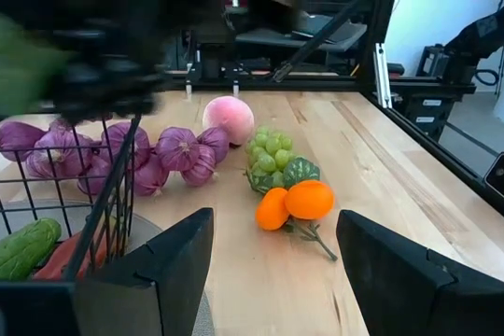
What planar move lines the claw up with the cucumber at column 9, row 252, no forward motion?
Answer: 18.1 centimetres to the left and 7.0 centimetres down
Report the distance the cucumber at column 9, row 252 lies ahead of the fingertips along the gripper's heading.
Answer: 8.2 centimetres
